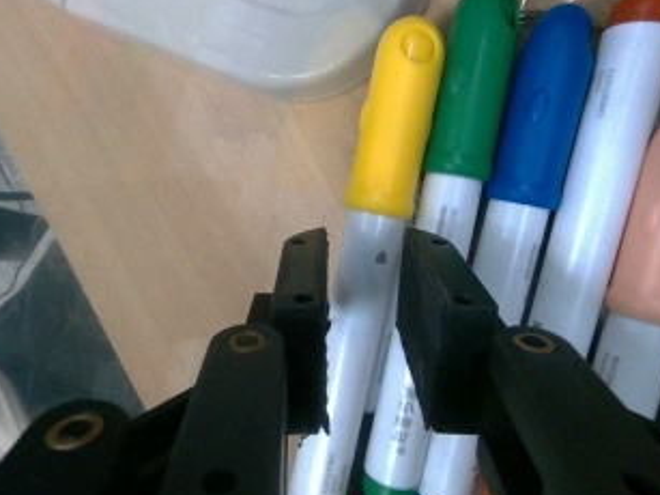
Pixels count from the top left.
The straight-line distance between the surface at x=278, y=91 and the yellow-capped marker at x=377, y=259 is 3 in.
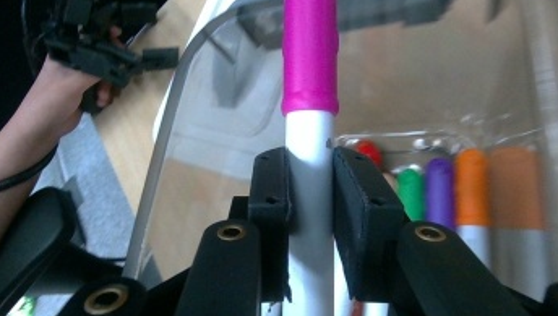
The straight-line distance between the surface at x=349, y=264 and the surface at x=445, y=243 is 1 in.
